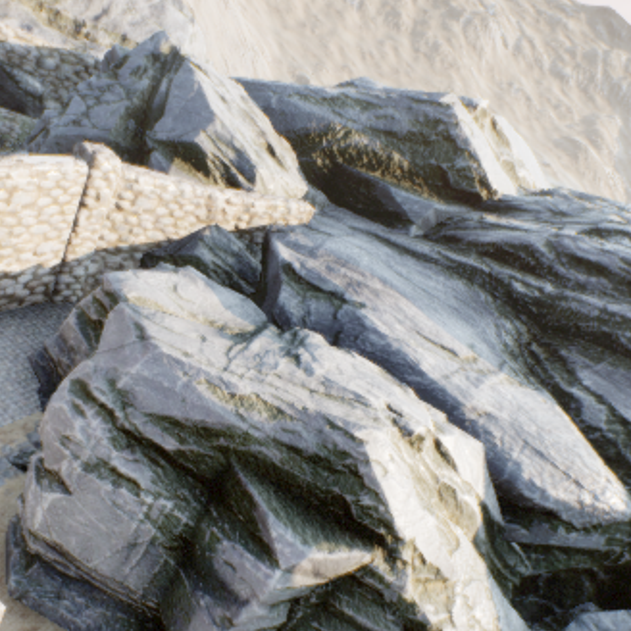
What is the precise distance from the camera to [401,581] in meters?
6.98

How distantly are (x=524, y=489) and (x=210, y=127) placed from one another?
35.3 ft

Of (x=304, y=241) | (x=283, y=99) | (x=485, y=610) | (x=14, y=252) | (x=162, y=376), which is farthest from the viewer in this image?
(x=283, y=99)

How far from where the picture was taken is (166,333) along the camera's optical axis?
8.18 meters

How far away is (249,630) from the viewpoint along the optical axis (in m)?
6.50

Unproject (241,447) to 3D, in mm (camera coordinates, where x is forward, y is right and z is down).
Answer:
(6978, -872, 1541)

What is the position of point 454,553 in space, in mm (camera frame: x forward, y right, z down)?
(7778, 1749, 3038)

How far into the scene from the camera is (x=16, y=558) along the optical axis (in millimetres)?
7103

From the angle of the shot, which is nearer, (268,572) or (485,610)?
(268,572)

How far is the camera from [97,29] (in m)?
22.8

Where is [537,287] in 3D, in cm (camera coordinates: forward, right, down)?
(1454, 496, -56)

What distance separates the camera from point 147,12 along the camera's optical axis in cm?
2529

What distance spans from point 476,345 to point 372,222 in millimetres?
6578

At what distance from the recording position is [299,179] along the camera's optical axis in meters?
17.5

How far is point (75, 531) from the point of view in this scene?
684cm

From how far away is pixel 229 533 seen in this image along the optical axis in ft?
21.8

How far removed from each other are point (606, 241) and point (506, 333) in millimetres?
4634

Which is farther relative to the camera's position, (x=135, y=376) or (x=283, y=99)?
(x=283, y=99)

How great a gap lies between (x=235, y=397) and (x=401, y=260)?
9260mm

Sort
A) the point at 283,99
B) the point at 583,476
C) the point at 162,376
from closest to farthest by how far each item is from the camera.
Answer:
1. the point at 162,376
2. the point at 583,476
3. the point at 283,99

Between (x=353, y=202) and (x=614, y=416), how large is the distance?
9.77 m

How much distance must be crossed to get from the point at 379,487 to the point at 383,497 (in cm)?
12

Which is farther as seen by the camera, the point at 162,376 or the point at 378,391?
the point at 378,391
